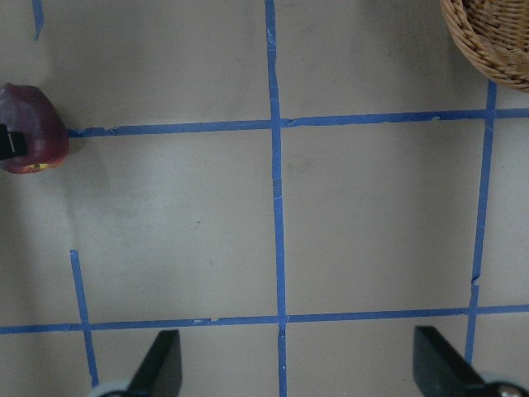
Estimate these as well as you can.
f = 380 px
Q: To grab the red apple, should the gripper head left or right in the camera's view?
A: left
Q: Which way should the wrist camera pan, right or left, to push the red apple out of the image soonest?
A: right
